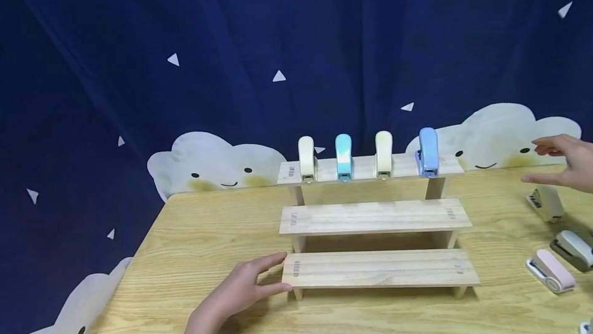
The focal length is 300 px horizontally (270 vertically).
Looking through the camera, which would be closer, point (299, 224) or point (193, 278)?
point (299, 224)

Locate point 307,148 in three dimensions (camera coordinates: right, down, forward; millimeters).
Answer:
(17, -33, 479)

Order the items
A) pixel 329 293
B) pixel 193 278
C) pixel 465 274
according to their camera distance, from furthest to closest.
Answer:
pixel 193 278, pixel 329 293, pixel 465 274

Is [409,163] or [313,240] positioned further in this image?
[313,240]

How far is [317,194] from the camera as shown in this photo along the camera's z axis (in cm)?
71.6

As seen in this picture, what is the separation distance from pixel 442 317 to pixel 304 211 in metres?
0.27

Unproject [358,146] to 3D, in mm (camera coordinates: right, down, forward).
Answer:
(133, -47, 630)

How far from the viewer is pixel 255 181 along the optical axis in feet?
2.41

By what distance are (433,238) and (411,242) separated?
1.83 inches

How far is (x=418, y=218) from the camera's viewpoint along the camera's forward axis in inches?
18.07

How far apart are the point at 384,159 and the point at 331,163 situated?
3.76 inches

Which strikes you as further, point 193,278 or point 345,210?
point 193,278

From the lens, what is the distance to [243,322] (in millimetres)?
471

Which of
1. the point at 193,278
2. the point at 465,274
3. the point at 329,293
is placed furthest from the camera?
the point at 193,278

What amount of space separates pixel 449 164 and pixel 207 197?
559 millimetres

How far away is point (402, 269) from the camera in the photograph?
1.482 feet

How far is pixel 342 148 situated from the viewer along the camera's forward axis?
0.47 metres

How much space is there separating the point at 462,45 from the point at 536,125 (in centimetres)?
25.6

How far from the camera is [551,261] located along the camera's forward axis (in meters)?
0.43

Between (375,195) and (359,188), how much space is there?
4.5 cm

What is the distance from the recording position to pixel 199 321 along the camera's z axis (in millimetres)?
376

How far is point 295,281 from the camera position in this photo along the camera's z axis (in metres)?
0.46

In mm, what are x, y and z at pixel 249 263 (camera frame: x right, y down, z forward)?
(-70, 162, 443)
